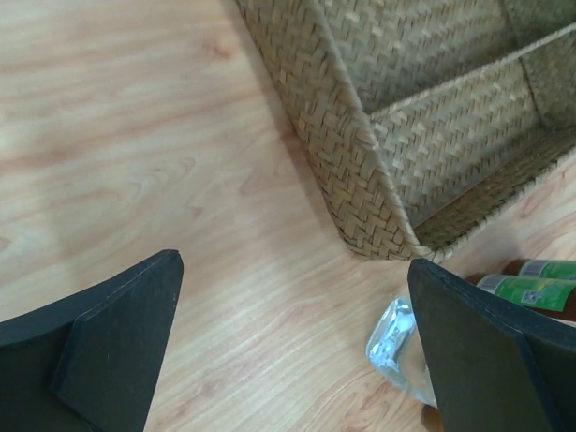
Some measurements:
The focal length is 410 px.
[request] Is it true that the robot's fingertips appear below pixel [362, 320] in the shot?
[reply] No.
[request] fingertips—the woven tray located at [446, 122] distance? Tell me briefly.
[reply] The woven tray located at [446, 122] is located 22.4 cm from the end effector's fingertips.
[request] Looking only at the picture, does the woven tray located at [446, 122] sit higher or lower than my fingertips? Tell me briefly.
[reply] The woven tray located at [446, 122] is higher in the picture.
